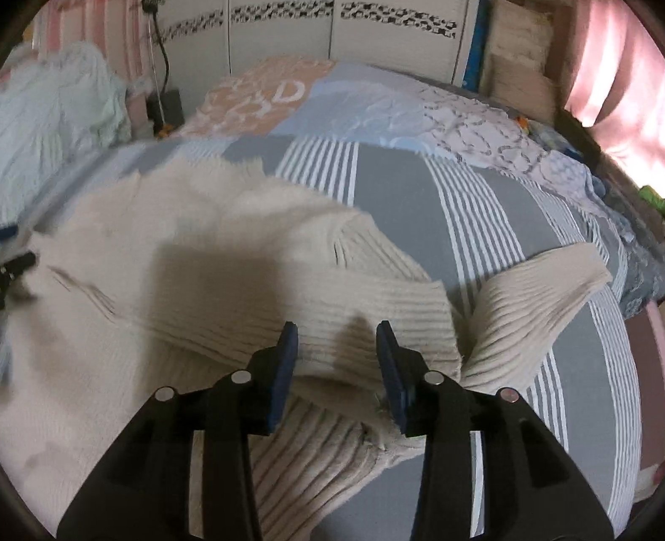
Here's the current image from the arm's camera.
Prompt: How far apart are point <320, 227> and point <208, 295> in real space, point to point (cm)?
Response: 8.5

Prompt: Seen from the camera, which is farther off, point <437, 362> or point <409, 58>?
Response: point <409, 58>

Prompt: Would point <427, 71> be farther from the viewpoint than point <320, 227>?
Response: Yes

